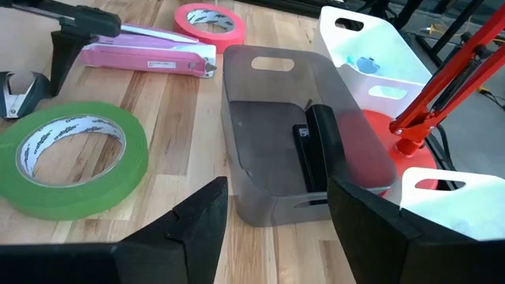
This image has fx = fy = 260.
Which of the gripper's sides, left or right, faces away from the black stapler at (320, 146) from the wrist camera's view? Format: JSON
Answer:
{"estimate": "left"}
Plotting raw top-origin pixel (x, y) centers on a standard y-up chart, which point sits nearer the chart's bottom, the black stapler at (320, 146) or the pink stapler at (150, 54)? Format: JSON
Answer:
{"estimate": "the pink stapler"}
If this photo were printed on clear film and viewed from the back, would the pink stapler at (150, 54) be on the right or left of the black stapler at (320, 146)? Format: JSON
Answer:
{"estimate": "right"}
